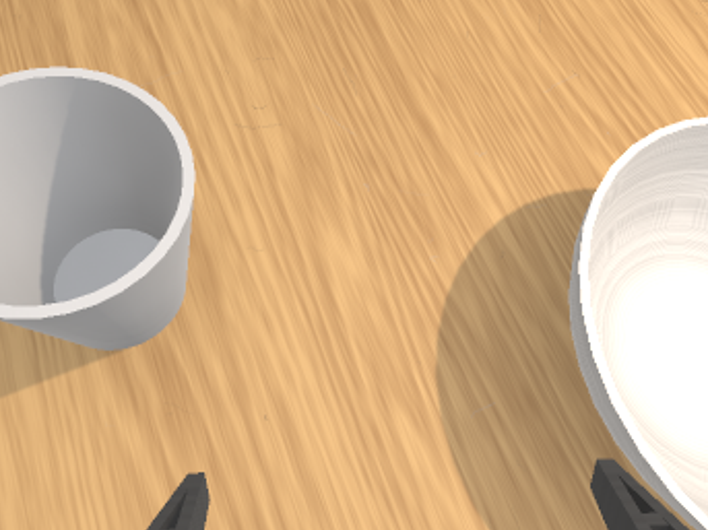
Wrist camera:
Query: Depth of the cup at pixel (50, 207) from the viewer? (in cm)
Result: About 18.9 centimetres.
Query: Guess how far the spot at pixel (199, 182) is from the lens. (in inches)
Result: About 9.2 inches.
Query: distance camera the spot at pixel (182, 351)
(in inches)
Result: About 8.2 inches.
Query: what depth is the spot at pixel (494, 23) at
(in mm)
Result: About 293 millimetres.
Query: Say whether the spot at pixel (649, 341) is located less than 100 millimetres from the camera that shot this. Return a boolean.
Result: False
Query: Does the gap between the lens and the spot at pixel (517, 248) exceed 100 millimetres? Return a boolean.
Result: True
